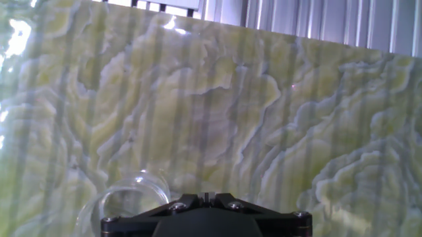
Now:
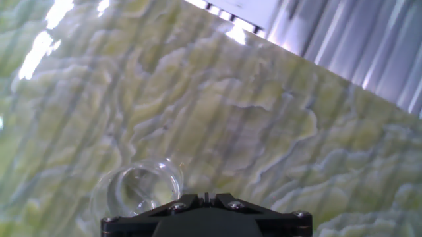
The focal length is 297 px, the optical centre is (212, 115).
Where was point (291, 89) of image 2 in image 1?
[243, 61]
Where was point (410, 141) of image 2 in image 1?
[367, 73]
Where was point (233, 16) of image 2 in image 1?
[162, 5]
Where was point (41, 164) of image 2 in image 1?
[12, 224]
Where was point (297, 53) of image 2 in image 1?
[237, 23]
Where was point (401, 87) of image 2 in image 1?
[343, 26]
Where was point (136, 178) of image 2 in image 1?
[118, 201]
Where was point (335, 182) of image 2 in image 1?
[313, 134]
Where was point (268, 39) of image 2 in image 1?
[205, 18]
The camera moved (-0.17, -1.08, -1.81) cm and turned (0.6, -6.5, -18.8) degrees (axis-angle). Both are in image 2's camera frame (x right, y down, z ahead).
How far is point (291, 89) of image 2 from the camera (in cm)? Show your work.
In image 1: (243, 61)
Lens distortion: small
With the camera's turn undone = (243, 61) rotated by (-0.6, 6.5, 18.8) degrees = (293, 82)
Parallax in y = 82 − 89 = -7 px, too small to triangulate
Estimated depth ≈ 45.4 cm
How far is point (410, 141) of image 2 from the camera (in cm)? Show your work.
In image 1: (367, 73)
Lens distortion: small
With the camera's turn undone = (367, 73) rotated by (-0.6, 6.5, 18.8) degrees = (417, 135)
Parallax in x = 417 − 410 = 7 px, too small to triangulate
Estimated depth ≈ 45.6 cm
